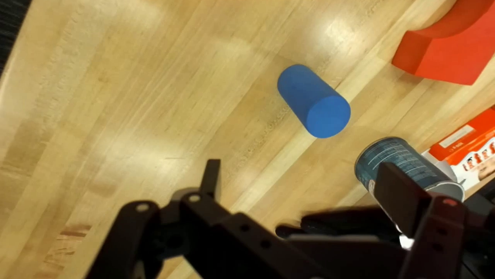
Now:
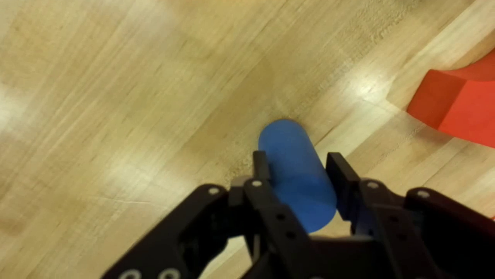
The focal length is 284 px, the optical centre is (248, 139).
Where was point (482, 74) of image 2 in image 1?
[442, 32]
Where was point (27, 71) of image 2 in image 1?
[117, 69]
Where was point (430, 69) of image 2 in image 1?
[406, 31]
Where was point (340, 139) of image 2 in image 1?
[346, 89]
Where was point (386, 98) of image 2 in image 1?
[377, 55]
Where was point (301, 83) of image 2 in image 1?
[317, 52]
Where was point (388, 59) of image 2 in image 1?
[378, 27]
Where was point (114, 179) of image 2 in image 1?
[183, 142]
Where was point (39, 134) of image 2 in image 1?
[126, 115]
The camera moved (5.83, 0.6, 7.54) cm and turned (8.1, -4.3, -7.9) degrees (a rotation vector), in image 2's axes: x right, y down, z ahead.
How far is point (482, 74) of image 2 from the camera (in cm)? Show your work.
Same point in image 1: (442, 32)
Lens distortion: small
With the camera's turn undone = (442, 32) rotated by (-8.1, 4.3, 7.9) degrees = (478, 100)
Shift in y = 100 - 74 = 26 px
Pixels from centre = 100 - 139 = -39 px
Depth = (focal length * move down - pixels from centre * move ahead) / shift = (284 * 0.6 - (-39) * 7.54) / 26 = (170.4 - (-294.06)) / 26 = 464.46 / 26 = 17.9 cm
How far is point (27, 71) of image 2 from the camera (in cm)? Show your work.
Same point in image 1: (117, 69)
Lens distortion: small
With the camera's turn undone = (117, 69) rotated by (-8.1, 4.3, 7.9) degrees = (153, 97)
Shift in x = 153 - 27 = 126 px
Pixels from centre = 153 - 248 = -95 px
Depth = (focal length * move right - pixels from centre * move ahead) / shift = (284 * 5.83 - (-95) * 7.54) / 126 = (1655.72 - (-716.3)) / 126 = 2372.02 / 126 = 18.8 cm
